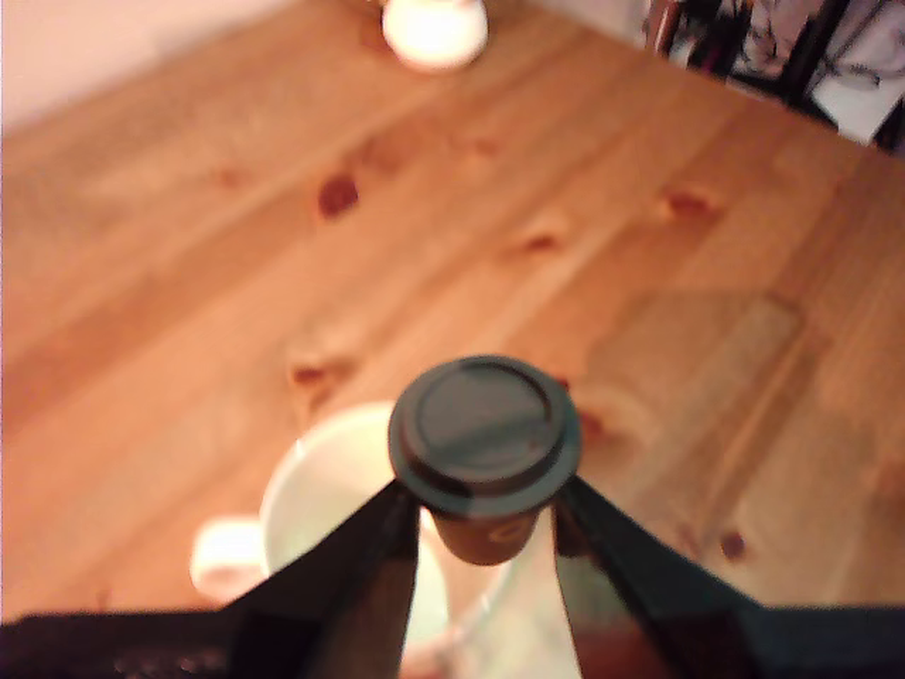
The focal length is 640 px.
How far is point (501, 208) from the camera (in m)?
0.427
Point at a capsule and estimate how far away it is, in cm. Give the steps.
Position in the image: (485, 443)
Edges: (426, 507), (554, 379)
Apparent size = √((554 − 426)² + (507 − 379)²) = 181 px
True size ≈ 3.3 cm
Depth = focal length × true size / apparent size = 640 × 3.3 / 181 = 11.7 cm
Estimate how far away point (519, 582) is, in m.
0.279
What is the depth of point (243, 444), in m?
0.313
